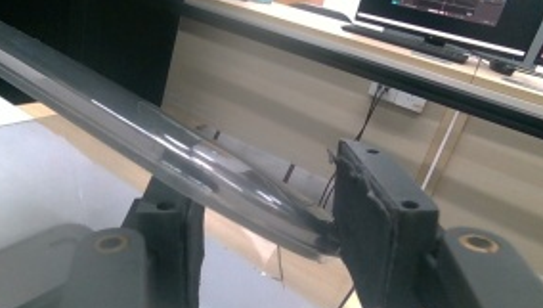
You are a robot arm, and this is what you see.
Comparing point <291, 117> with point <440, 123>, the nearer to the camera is point <440, 123>.
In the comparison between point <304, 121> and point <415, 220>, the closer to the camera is point <415, 220>.
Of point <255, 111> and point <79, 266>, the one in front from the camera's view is point <79, 266>.
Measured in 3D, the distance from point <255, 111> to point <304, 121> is 0.2 meters.
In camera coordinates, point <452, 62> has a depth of 1.4 meters.
